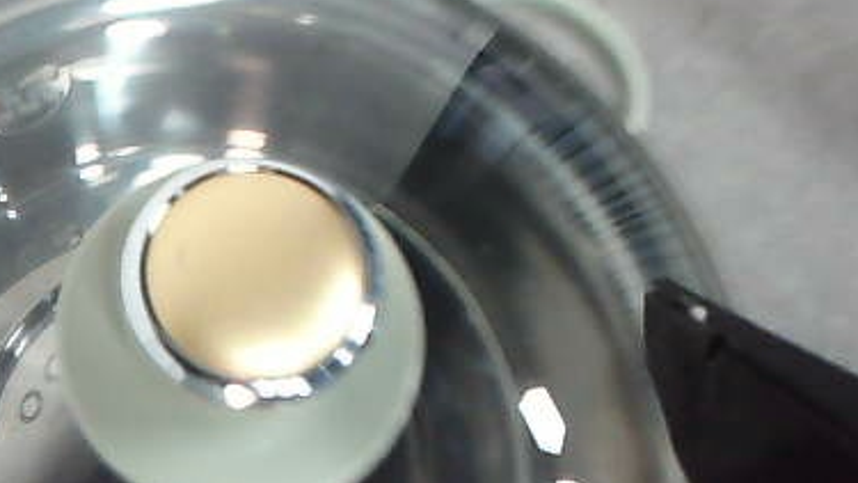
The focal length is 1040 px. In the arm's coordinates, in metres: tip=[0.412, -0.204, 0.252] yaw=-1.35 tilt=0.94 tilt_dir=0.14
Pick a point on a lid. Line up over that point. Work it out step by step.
Lid: pixel (289, 252)
Spot straight below the gripper: (260, 471)
Offset right in the image ~ 0.003 m
Offset up in the image ~ 0.032 m
Image right, in the arm's axes = (cos(yaw), sin(yaw)) = (cos(-1.35), sin(-1.35)) = (0.219, -0.976)
Image up, in the arm's axes = (-sin(yaw), cos(yaw)) = (0.976, 0.219)
Move = offset right * image right + offset up * image up = 0.003 * (0.219, -0.976) + 0.032 * (0.976, 0.219) = (0.032, 0.004) m
Target = tip + move = (0.412, -0.204) + (0.032, 0.004) = (0.444, -0.200) m
Distance to move = sqrt(0.032**2 + 0.004**2) = 0.032 m
Lined up before the move (within 0.02 m)? 0.032 >= 0.02, so no
